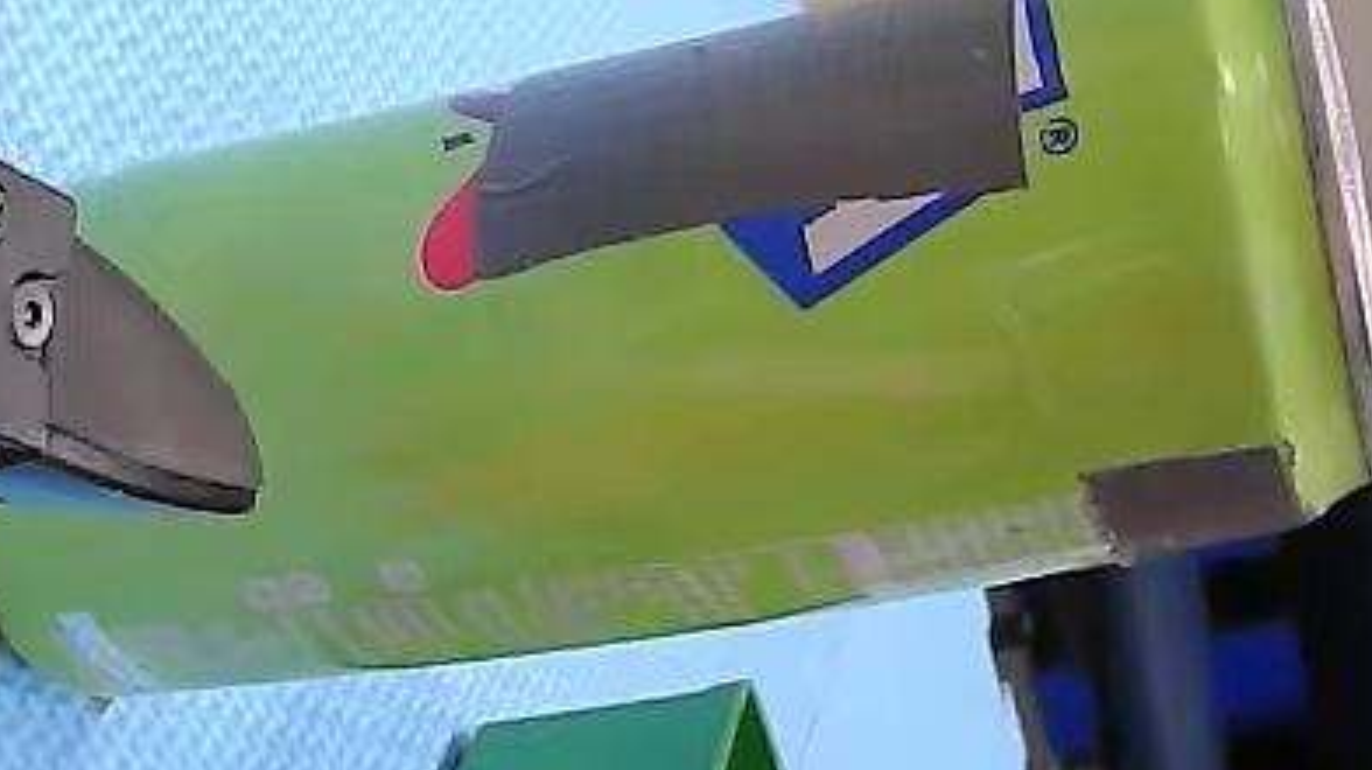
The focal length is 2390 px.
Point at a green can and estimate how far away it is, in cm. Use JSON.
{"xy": [967, 281], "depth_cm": 19.0}
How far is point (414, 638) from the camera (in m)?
0.22
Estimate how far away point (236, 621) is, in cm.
21.9
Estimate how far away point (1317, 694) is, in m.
2.20
